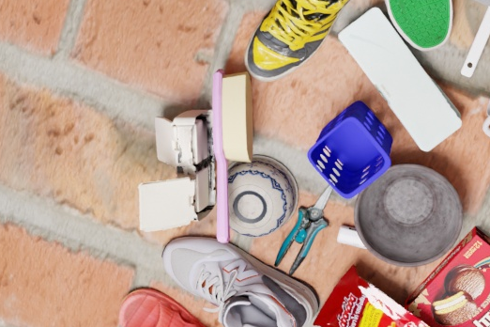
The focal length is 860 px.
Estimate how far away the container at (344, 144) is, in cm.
113.7
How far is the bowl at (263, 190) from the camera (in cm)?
119.8
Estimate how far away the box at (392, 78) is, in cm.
113.9
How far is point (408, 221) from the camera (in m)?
1.14
